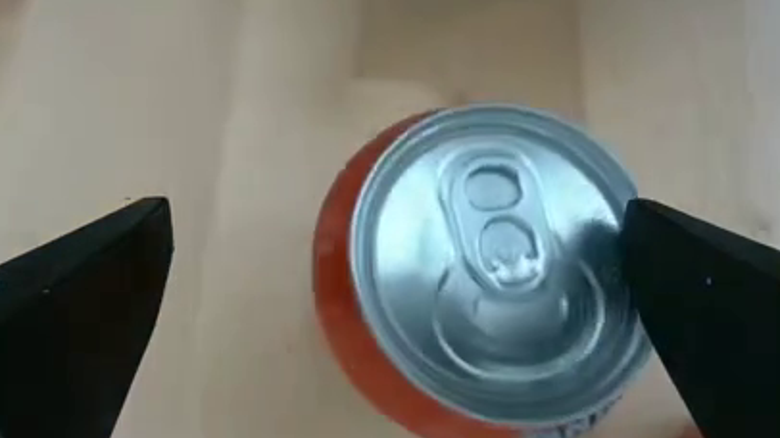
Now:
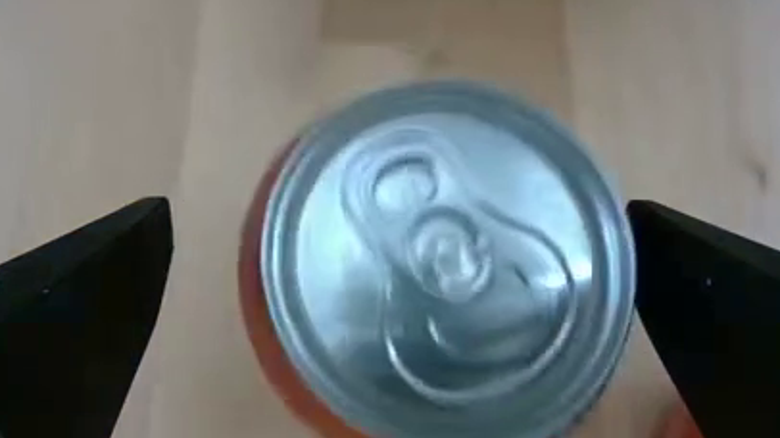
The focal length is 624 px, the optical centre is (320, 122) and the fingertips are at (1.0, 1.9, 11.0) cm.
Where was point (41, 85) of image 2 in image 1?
[84, 102]
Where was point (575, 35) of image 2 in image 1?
[591, 80]
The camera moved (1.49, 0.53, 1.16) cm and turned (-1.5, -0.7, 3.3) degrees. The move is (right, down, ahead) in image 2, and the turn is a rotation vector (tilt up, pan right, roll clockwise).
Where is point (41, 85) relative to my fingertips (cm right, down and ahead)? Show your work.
Match in image 1: (84, 102)
Lens distortion: small
Corrected for the turn = (84, 102) rotated by (1.5, 0.7, -3.3) degrees = (91, 99)
Disparity in x = 91 − 41 = 50 px
Pixels from centre = 91 − 320 = -229 px
Depth = (focal length × move right − pixels from centre × move ahead) / disparity = (624 × 1.49 − (-229) × 1.16) / 50 = (929.76 − (-265.64)) / 50 = 1195.4 / 50 = 23.9 cm
Right of the camera = (x − centre x) × depth / focal length = (41 − 320) × 23.9 / 624 = -10.7 cm
Down from the camera = (y − centre y) × depth / focal length = (85 − 122) × 23.9 / 624 = -1.4 cm
Offset = (right, down, depth) − fingertips = (-10.7, -1.4, 23.9) − (1.0, 1.9, 11.0) = (-11.7, -3.3, 12.9) cm
Would the fingertips close on that exact spot? no
